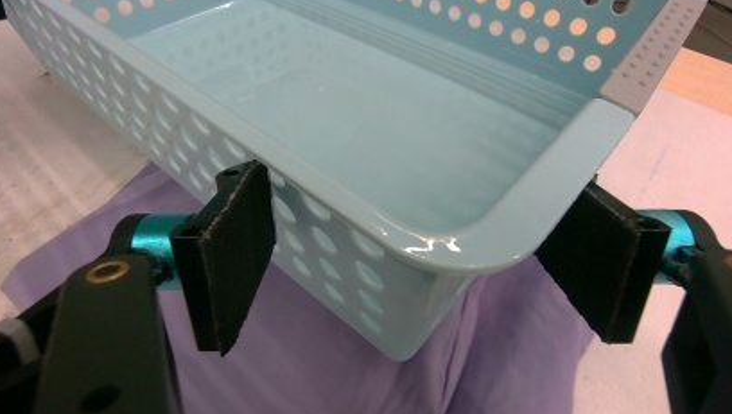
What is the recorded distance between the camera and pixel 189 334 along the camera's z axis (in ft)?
0.561

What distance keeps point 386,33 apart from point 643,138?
0.580ft

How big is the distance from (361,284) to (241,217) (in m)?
0.035

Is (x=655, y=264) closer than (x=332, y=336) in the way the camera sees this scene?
Yes

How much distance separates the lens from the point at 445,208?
17.9 cm

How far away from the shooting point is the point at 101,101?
19.9cm

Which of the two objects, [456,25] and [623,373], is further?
[456,25]

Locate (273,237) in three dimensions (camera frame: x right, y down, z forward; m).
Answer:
(-0.024, 0.008, 0.100)

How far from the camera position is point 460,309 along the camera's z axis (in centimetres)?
16.1

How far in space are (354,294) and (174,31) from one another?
0.894 ft

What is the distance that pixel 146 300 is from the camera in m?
0.060

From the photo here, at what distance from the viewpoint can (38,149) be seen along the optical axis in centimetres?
24.4

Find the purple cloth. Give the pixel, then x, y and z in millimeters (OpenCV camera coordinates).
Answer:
[348,375], at (-6, 65, 149)

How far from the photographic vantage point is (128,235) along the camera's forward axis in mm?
81

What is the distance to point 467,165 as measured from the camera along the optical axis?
196 millimetres

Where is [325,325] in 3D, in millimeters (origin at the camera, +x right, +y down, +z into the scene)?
(-17, 49, 162)

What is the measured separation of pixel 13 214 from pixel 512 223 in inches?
10.53
